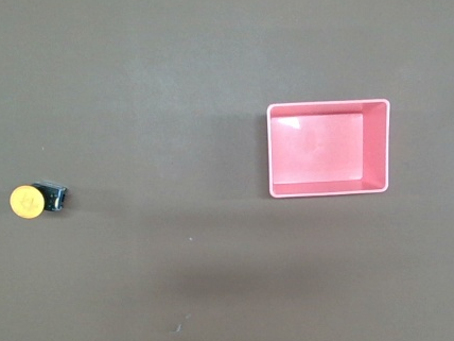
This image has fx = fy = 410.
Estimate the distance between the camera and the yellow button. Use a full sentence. Looking through the camera, the yellow button is about 484 mm away.
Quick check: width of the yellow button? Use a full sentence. The width across the yellow button works out to 39 mm.
